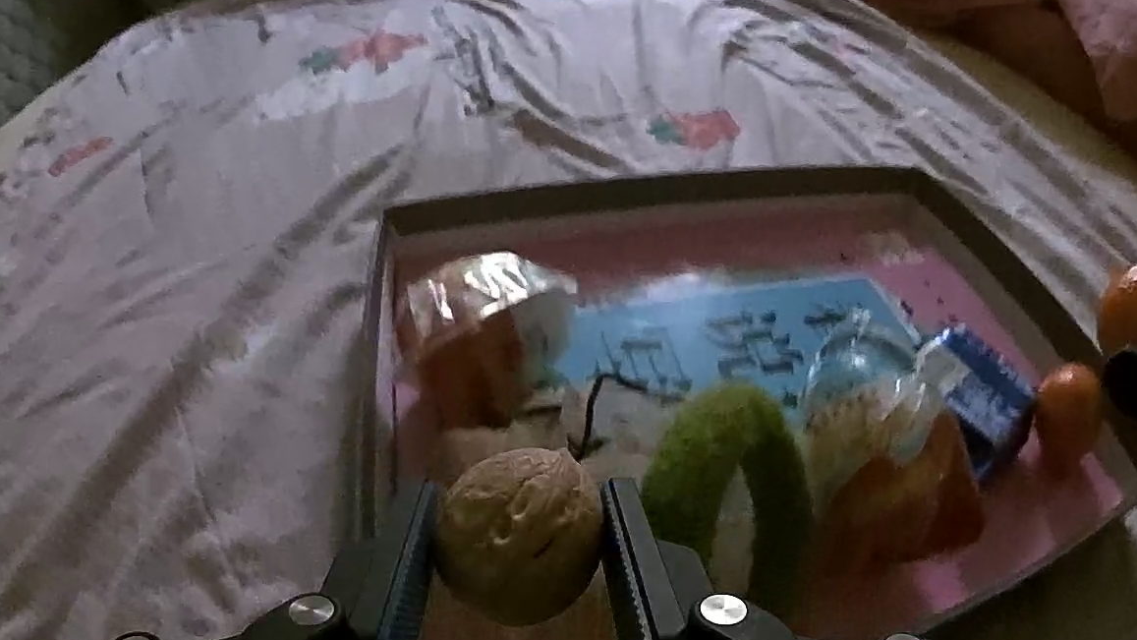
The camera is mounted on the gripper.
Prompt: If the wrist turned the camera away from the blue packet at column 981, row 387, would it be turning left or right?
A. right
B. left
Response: B

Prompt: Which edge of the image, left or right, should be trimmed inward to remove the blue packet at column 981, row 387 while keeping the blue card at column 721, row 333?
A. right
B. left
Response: A

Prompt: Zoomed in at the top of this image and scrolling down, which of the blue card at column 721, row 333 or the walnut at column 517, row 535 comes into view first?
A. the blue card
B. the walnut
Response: A

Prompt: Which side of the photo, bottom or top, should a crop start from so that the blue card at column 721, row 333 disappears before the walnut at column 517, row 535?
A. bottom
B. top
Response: B

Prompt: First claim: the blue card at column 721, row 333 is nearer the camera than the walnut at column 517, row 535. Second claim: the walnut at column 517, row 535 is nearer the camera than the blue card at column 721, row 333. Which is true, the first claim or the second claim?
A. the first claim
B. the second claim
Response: B

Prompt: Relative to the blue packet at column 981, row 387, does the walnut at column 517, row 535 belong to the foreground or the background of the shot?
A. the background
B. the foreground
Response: B

